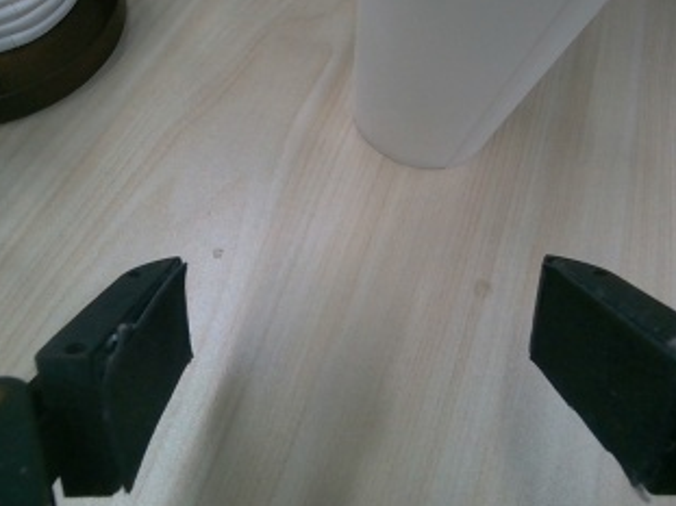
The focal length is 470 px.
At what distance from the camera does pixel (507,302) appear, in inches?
Roughly 6.0 in.
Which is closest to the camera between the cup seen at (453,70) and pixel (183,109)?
Should be the cup seen at (453,70).
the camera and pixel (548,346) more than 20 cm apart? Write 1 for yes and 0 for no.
0
